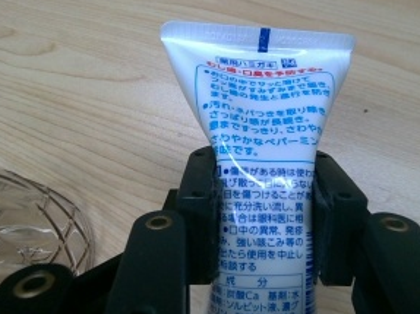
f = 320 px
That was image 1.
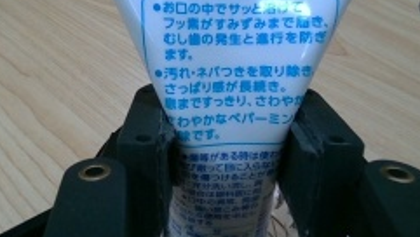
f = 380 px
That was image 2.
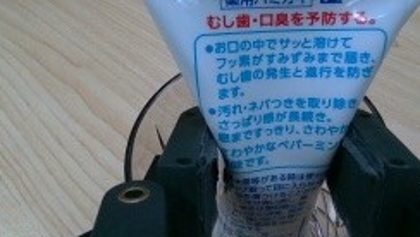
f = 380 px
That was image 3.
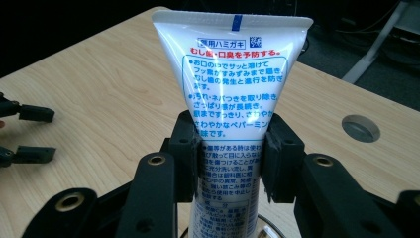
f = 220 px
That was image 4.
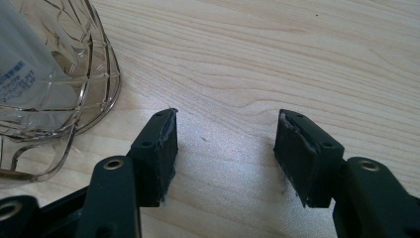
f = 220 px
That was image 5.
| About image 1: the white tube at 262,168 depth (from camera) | 80 mm. |
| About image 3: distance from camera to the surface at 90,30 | 299 mm. |
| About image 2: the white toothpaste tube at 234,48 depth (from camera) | 80 mm. |
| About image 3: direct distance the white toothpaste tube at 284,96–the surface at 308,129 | 10 mm. |
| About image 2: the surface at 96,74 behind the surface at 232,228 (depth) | 171 mm. |
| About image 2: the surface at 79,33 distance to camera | 284 mm. |
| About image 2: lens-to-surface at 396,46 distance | 277 mm. |
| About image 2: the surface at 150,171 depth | 75 mm. |
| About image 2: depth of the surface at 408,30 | 284 mm. |
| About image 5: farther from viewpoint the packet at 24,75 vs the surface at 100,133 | The surface at 100,133. |
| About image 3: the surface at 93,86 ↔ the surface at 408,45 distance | 222 mm. |
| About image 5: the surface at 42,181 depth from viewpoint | 100 mm. |
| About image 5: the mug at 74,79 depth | 92 mm. |
